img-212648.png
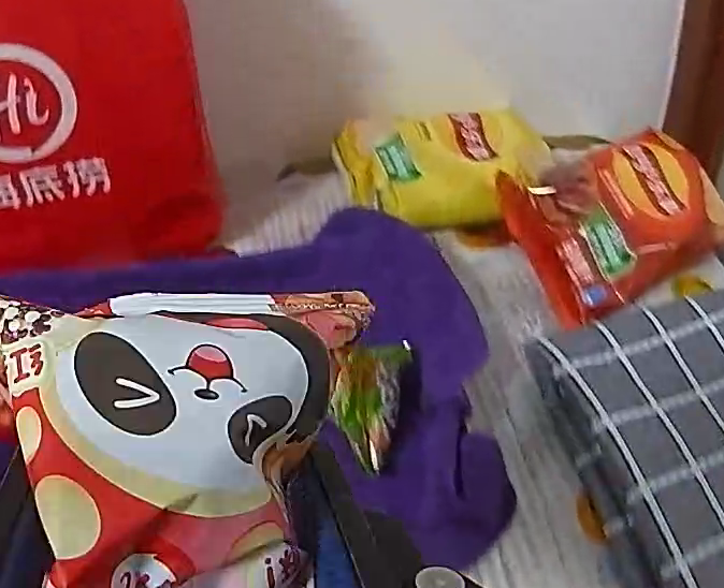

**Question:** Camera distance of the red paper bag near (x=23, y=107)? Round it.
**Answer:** 35 centimetres

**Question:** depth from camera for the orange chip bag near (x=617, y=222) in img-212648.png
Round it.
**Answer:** 43 centimetres

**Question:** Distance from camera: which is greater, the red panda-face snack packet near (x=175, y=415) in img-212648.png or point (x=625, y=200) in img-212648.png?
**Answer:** Point (x=625, y=200) in img-212648.png

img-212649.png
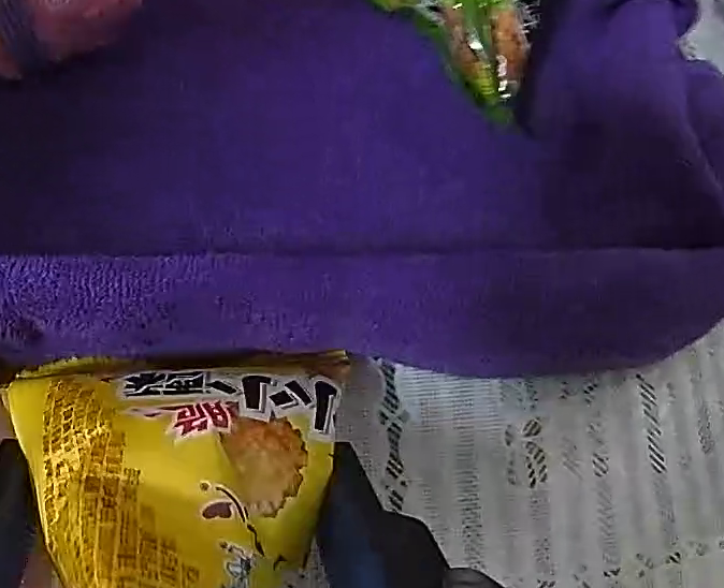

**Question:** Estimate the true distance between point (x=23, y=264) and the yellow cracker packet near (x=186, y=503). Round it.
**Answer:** 5 centimetres

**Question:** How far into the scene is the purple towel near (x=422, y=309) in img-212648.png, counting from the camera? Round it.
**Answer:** 39 centimetres

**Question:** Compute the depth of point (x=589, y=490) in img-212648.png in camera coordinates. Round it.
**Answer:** 33 centimetres

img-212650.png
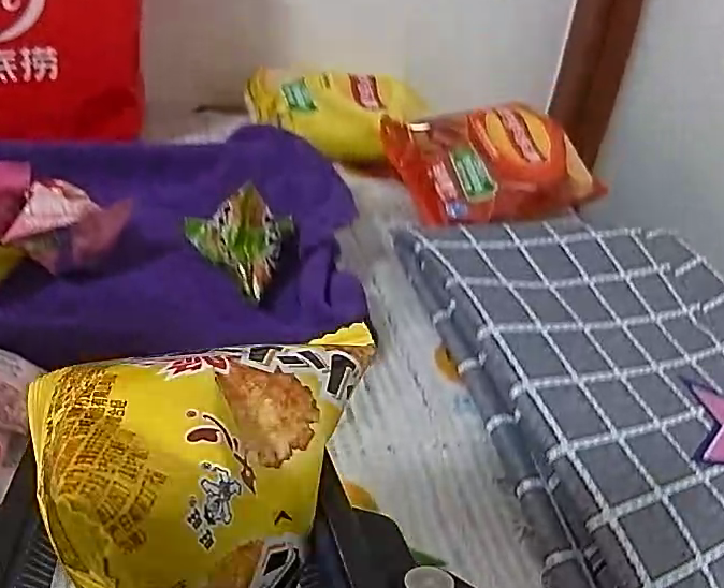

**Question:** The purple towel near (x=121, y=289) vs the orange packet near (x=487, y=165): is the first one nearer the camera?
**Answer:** Yes

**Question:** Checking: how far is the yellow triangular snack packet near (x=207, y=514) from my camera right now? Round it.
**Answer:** 8 centimetres

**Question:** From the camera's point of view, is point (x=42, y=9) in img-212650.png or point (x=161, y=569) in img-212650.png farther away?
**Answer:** Point (x=42, y=9) in img-212650.png

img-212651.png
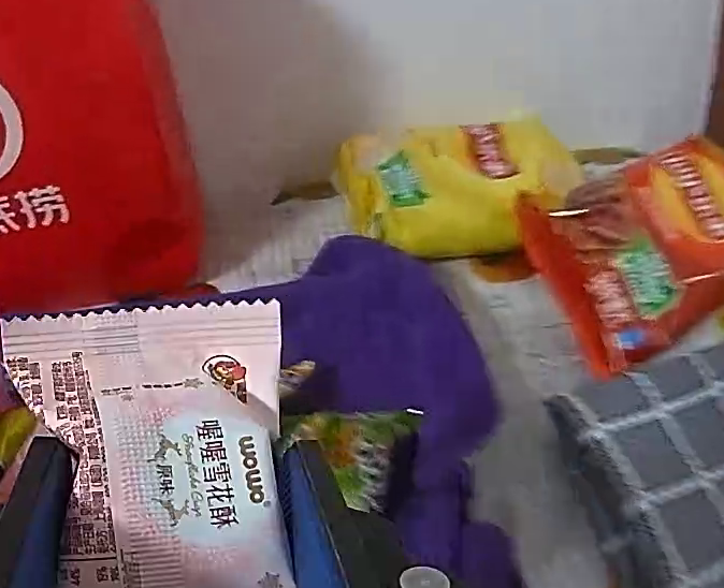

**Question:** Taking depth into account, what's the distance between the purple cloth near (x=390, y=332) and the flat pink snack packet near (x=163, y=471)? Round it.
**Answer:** 24 centimetres

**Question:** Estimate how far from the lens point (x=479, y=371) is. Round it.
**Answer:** 30 centimetres

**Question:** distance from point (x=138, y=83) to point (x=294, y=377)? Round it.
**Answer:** 17 centimetres

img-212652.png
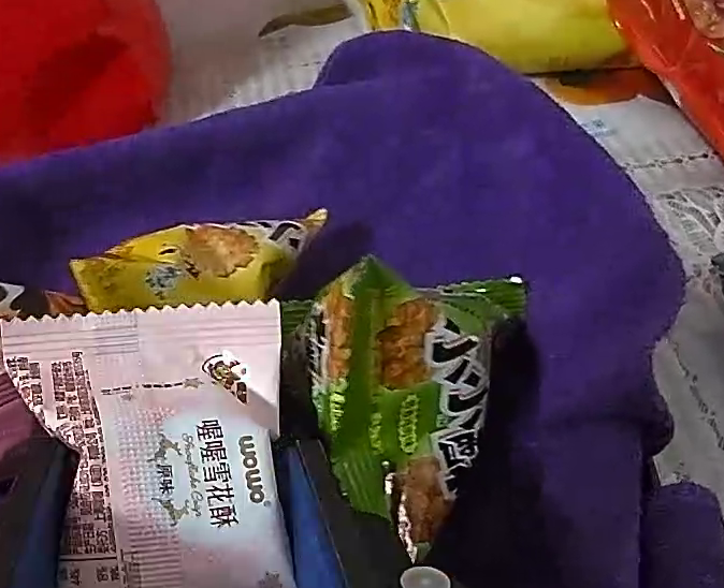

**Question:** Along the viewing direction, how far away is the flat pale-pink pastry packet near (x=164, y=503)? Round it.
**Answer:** 11 centimetres

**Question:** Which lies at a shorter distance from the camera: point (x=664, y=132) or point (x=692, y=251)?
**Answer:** Point (x=692, y=251)

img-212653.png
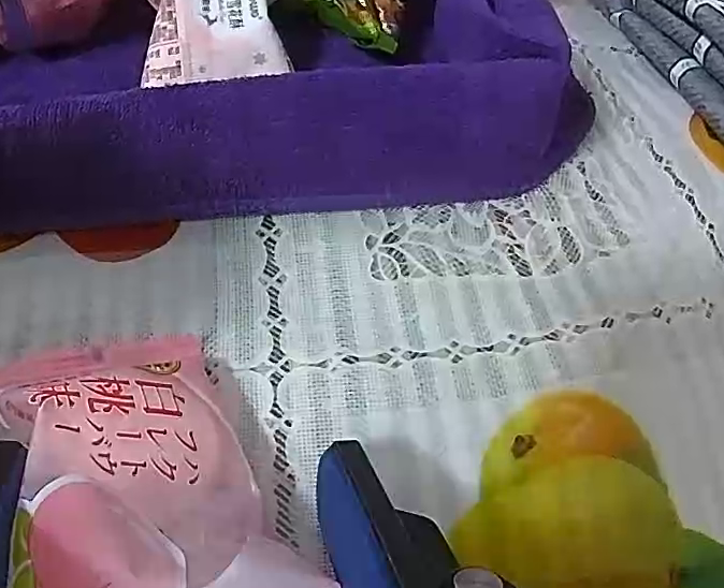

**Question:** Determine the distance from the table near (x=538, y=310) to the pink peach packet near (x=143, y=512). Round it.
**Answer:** 10 centimetres

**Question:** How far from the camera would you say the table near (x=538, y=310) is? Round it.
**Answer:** 16 centimetres

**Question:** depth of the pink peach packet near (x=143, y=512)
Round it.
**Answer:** 10 centimetres

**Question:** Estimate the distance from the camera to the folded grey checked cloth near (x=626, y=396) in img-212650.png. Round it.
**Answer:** 37 centimetres

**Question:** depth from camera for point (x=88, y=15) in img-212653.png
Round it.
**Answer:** 21 centimetres

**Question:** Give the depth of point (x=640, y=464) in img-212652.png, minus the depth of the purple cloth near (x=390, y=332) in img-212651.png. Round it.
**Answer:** -23 centimetres

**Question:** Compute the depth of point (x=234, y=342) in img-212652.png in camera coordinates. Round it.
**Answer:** 13 centimetres

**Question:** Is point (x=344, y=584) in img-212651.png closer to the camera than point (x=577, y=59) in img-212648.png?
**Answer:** Yes

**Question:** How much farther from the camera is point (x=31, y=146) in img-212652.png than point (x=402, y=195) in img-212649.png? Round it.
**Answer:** 11 centimetres

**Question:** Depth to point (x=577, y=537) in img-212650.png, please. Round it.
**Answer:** 30 centimetres

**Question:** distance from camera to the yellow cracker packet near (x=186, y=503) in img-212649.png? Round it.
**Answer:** 9 centimetres

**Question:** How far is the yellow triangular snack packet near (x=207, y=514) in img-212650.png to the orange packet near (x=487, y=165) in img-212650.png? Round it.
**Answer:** 48 centimetres

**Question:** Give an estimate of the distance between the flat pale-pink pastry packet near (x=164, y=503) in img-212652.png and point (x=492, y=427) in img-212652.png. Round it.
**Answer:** 8 centimetres

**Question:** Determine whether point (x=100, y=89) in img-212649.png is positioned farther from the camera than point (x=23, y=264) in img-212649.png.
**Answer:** Yes

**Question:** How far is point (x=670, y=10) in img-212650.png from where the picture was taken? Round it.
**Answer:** 58 centimetres

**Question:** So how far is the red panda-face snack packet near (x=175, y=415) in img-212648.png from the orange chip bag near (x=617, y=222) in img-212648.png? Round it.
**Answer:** 41 centimetres

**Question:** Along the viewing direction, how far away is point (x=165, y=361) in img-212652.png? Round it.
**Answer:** 12 centimetres

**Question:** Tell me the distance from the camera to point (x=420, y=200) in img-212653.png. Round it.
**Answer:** 17 centimetres

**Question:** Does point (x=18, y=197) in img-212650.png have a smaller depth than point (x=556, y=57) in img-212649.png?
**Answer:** No

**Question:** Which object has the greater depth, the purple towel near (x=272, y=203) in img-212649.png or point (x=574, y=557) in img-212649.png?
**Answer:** The purple towel near (x=272, y=203) in img-212649.png

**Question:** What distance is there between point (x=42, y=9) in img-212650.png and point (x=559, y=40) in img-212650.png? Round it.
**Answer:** 55 centimetres

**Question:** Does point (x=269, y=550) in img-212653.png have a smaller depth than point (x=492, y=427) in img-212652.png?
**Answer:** Yes

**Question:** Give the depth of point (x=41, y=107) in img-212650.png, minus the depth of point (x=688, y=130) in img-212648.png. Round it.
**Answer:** -15 centimetres

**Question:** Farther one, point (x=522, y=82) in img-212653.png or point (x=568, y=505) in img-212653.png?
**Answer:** Point (x=522, y=82) in img-212653.png

